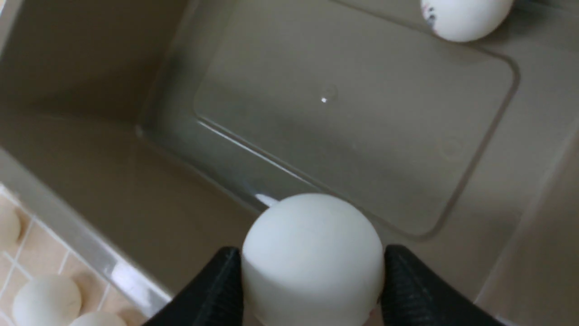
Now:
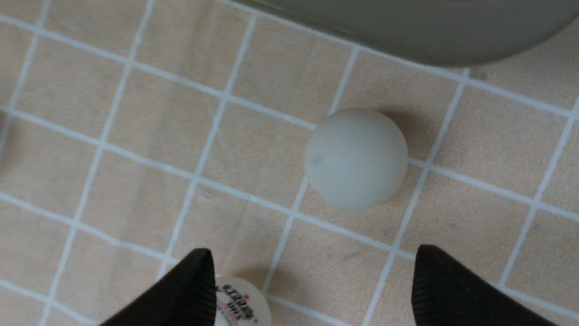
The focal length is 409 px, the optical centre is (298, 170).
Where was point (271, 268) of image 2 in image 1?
out of view
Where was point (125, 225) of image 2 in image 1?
out of view
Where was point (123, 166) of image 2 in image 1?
out of view
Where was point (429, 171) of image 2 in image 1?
out of view
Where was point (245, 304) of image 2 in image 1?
out of view
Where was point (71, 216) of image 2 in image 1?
out of view
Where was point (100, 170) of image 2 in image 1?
out of view
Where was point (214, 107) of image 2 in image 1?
out of view
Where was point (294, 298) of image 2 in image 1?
out of view
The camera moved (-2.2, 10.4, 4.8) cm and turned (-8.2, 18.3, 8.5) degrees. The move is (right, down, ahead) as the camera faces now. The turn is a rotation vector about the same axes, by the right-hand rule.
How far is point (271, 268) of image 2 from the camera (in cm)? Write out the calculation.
Match in image 1: out of view, so can't triangulate
Depth ≈ 18.7 cm
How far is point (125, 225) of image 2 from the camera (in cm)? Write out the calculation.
Match in image 1: out of view, so can't triangulate
Depth ≈ 19.2 cm
